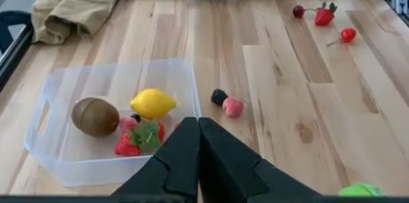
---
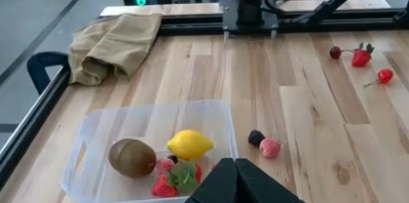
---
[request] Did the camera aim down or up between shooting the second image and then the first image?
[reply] Down
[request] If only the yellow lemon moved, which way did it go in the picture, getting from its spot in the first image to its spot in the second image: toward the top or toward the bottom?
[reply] Toward the bottom
